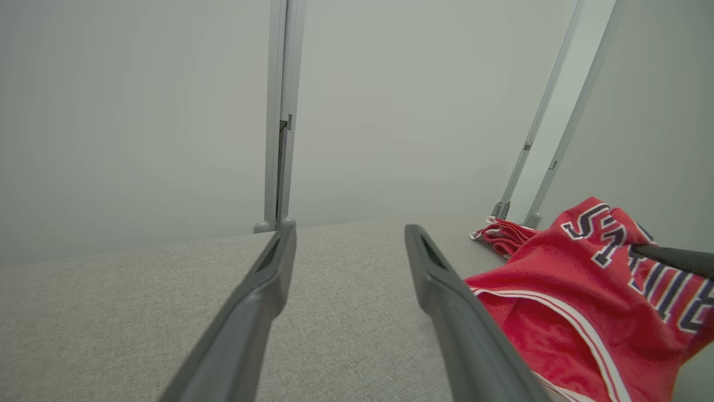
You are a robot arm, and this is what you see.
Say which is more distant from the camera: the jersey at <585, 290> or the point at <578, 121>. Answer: point at <578, 121>
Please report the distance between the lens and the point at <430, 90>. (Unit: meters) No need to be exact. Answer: 0.71
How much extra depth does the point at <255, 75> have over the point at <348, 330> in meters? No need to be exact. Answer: 0.27
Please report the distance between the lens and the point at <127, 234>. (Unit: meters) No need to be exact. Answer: 0.52
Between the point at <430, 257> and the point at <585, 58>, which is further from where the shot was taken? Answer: point at <585, 58>
